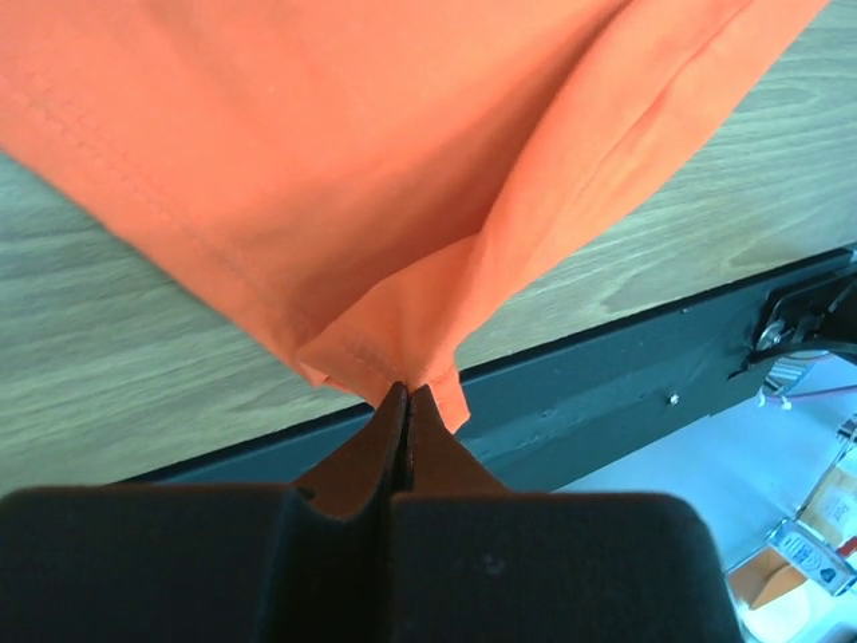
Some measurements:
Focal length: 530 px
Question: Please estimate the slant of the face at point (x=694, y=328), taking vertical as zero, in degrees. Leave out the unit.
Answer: 90

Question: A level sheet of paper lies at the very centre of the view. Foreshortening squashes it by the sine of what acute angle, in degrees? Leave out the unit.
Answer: 46

